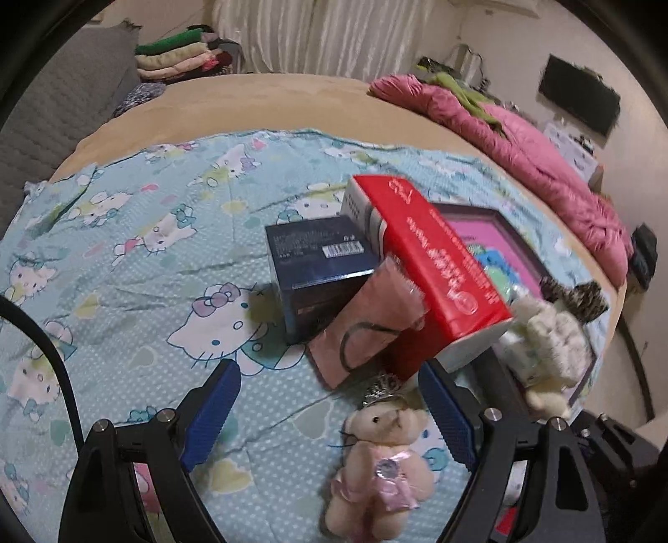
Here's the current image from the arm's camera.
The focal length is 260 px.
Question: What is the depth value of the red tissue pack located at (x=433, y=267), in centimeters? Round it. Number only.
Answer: 16

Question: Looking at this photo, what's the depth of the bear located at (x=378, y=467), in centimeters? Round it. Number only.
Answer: 13

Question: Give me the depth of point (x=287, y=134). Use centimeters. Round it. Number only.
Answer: 45

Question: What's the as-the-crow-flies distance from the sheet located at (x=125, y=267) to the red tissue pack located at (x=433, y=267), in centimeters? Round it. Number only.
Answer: 30

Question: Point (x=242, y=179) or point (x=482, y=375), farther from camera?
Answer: point (x=242, y=179)

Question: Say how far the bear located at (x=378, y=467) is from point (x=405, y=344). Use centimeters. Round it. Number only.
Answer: 8

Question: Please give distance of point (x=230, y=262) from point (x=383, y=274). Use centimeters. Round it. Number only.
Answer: 16

